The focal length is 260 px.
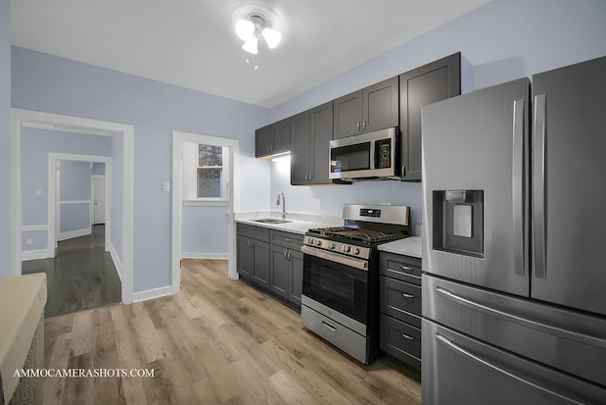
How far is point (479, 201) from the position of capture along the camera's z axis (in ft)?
4.56

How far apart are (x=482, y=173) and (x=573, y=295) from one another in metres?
0.61

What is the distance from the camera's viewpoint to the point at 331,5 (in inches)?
79.2

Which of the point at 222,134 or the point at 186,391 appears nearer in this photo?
the point at 186,391

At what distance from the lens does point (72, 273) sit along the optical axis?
4.18m

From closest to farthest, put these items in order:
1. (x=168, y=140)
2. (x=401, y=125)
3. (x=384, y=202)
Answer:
(x=401, y=125) → (x=384, y=202) → (x=168, y=140)

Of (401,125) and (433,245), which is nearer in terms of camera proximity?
(433,245)

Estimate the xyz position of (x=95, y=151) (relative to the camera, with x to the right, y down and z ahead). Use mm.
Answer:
(-4575, -1123, 5786)

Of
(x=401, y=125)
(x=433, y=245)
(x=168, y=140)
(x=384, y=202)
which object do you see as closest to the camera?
(x=433, y=245)

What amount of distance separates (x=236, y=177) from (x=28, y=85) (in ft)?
7.69

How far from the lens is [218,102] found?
12.5ft

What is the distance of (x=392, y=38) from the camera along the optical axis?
245cm

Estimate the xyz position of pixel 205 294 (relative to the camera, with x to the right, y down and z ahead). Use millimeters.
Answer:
(-1261, 1184, 3402)

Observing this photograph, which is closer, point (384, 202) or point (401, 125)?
point (401, 125)

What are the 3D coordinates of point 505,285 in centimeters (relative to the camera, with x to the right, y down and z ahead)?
(94, 39, 123)

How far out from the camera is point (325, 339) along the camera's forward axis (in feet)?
7.80

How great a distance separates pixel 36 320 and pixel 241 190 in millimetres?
3406

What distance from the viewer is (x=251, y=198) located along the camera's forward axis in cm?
416

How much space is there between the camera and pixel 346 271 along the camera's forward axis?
216 cm

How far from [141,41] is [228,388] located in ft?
10.0

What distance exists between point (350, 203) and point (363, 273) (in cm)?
116

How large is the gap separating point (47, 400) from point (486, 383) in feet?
8.34

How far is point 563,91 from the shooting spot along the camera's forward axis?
1.09 m
